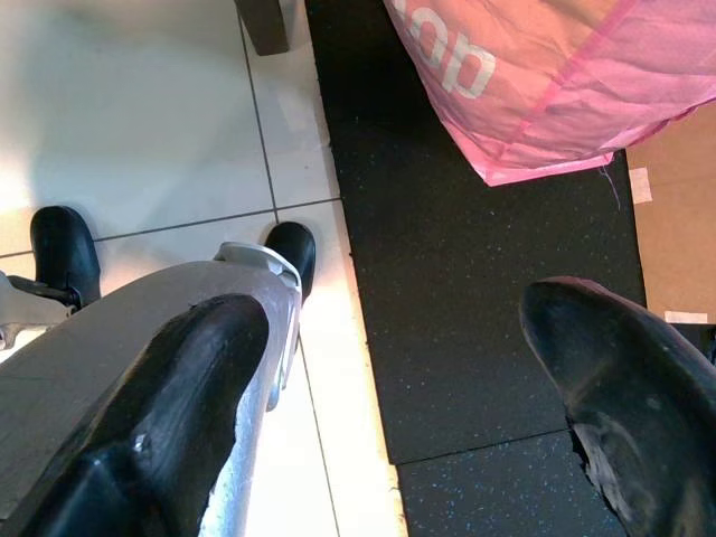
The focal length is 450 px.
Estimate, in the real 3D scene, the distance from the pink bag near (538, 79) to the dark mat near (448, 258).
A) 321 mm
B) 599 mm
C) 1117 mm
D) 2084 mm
A)
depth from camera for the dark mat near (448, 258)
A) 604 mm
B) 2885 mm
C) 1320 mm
A)
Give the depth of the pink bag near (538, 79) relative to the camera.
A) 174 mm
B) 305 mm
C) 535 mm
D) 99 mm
B)
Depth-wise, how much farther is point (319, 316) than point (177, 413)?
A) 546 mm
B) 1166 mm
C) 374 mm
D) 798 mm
A)
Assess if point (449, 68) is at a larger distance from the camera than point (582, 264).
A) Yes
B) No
B)
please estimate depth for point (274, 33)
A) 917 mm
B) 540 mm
B)
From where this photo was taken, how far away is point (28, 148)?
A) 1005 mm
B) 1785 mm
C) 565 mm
C)
